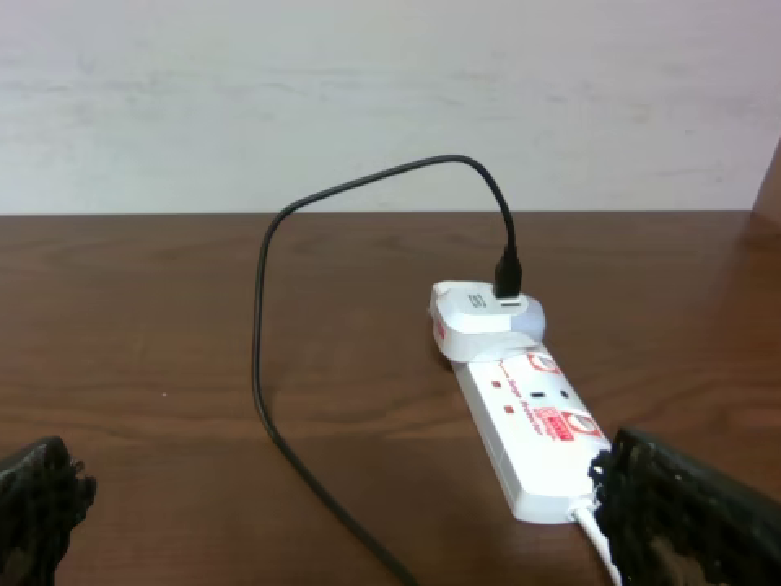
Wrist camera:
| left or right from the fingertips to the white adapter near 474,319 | right |
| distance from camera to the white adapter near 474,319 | 33.7 cm |
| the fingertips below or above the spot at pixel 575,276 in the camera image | below |
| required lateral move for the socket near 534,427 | right |
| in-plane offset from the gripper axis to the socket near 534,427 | right: 11.3 cm; down: 11.9 cm |
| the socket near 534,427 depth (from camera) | 29.2 cm |
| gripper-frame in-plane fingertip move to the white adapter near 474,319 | right: 9.1 cm; down: 8.6 cm |
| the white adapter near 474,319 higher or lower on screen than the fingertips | higher |
